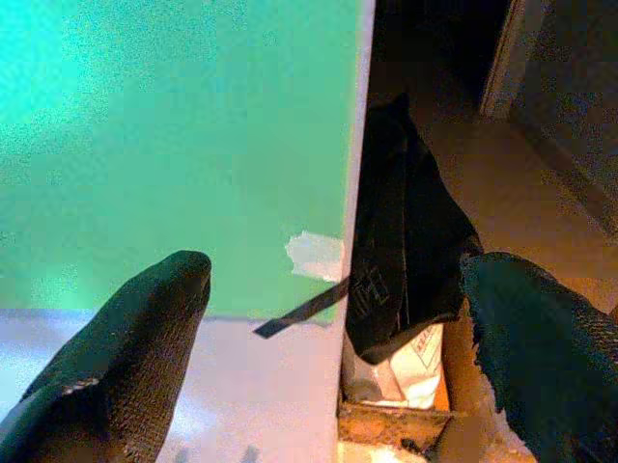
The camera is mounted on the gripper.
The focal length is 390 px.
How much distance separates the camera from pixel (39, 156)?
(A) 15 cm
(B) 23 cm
(B)
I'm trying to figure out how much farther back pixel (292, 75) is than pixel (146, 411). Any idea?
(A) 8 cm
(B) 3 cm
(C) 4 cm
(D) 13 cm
(D)
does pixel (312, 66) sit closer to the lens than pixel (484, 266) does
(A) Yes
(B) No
(B)
